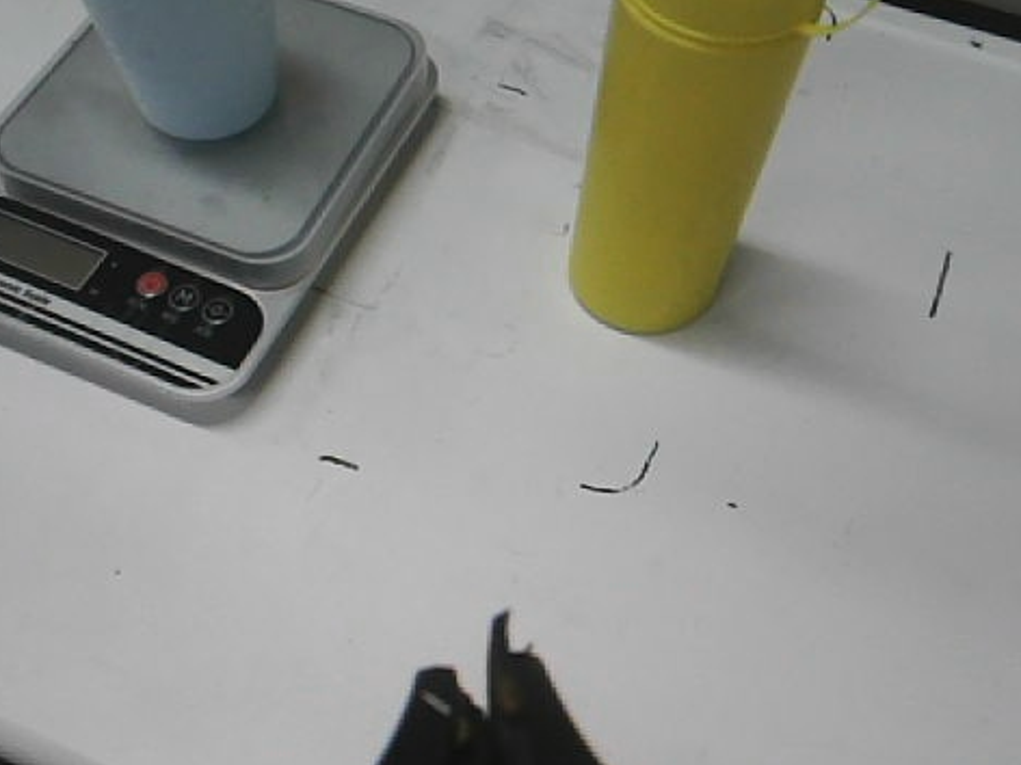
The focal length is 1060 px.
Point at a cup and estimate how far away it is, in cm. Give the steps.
Location: (189, 27)
Edges: (109, 50), (275, 50)
Apparent span = 275 - 109 = 166 px
Actual span ~ 6.0 cm
Depth = focal length * actual span / apparent span = 1060 * 6.0 / 166 = 38.3 cm
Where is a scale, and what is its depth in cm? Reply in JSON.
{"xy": [139, 258], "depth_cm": 41.7}
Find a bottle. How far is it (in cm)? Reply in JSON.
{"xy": [708, 35], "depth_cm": 30.3}
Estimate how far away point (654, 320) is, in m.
0.424
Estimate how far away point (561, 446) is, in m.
0.408
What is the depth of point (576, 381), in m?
0.422
